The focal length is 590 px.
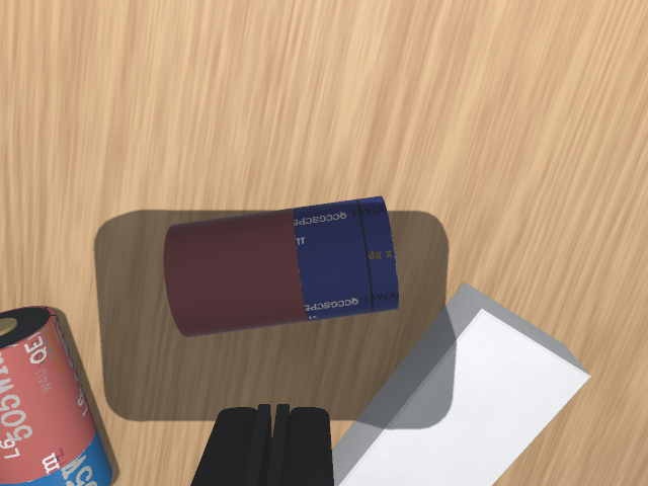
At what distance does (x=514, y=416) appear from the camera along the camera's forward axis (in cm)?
18.4

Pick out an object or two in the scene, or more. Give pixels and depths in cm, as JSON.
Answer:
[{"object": "box", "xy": [461, 401], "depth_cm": 18.1}, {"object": "battery", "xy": [280, 267], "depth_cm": 15.3}]

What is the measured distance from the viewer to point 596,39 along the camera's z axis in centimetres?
16.7

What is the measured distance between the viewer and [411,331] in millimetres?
197

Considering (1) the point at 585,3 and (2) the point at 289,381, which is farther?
(2) the point at 289,381

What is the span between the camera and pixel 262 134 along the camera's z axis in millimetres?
173

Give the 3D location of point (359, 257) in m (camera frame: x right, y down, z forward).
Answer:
(0.009, 0.004, 0.153)

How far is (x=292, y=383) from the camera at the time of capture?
0.20 m

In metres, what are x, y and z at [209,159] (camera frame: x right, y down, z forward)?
(-0.034, -0.025, 0.175)

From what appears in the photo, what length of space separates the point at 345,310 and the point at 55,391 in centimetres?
8.9

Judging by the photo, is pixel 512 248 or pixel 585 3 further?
pixel 512 248

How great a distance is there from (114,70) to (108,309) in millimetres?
75

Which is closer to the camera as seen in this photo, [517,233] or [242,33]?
[242,33]

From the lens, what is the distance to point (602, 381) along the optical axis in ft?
0.67

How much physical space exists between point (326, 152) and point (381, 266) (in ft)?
0.14

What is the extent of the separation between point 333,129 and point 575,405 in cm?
13.1

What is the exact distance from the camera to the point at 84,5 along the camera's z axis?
0.16 m

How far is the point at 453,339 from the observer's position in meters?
0.18
